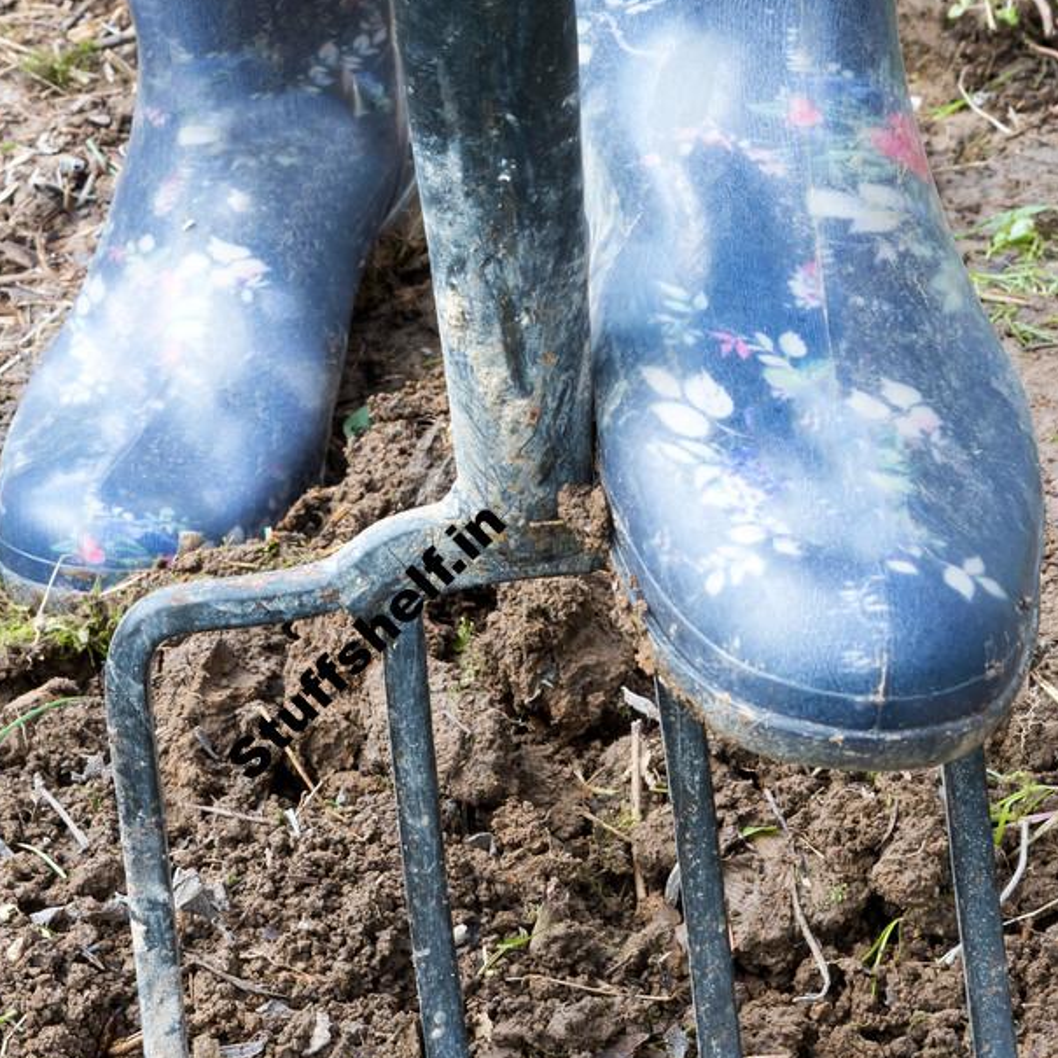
Along the camera's viewing axis, the boot toe at (829, 581) is 67 centimetres out.
The estimated distance from the fork tine at (151, 929) to the boot toe at (829, 581) is 18 centimetres.
The physical width of the boot toe at (829, 581) comes out to 10 centimetres.
